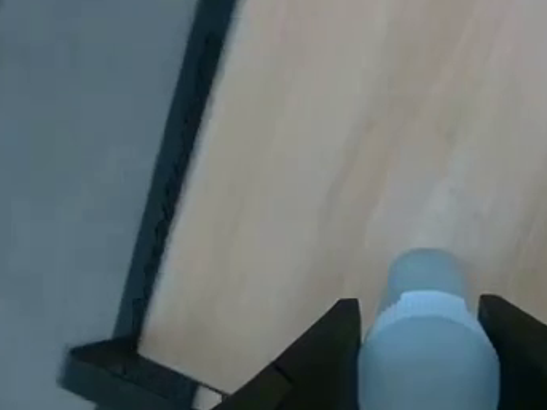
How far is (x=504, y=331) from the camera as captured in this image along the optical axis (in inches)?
3.19

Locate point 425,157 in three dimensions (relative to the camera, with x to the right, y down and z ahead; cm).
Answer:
(4.6, -1.5, 15.2)

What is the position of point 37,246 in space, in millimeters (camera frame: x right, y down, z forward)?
(-494, 91, 1202)

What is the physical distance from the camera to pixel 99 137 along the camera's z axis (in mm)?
1154

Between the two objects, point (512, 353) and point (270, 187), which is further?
point (270, 187)

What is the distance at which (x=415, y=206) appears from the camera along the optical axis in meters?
0.15

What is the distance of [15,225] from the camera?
4.027 ft

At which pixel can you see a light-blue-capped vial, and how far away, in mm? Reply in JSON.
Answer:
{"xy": [428, 367], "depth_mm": 81}

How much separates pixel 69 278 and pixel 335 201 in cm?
110.6

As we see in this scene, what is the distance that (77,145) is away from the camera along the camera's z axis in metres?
1.18

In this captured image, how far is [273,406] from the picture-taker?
62mm

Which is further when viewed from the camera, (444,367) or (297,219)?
(297,219)

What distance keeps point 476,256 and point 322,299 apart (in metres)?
0.05

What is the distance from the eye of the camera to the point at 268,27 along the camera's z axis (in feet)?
0.58

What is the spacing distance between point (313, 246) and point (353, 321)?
0.07m

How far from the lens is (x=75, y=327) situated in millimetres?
1150

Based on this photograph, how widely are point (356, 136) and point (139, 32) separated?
3.466 ft
